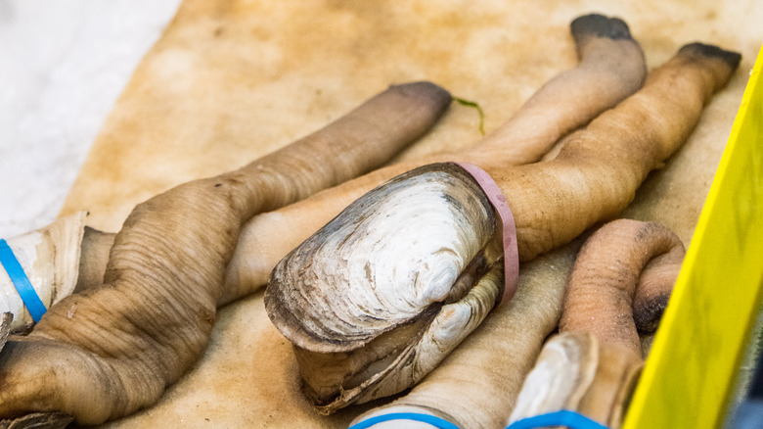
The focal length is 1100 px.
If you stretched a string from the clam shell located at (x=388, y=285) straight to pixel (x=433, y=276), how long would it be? The distance is about 0.023 m.
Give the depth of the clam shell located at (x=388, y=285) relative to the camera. The camera is 0.553 m from the clam shell located at (x=388, y=285).
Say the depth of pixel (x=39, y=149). 0.832 m.
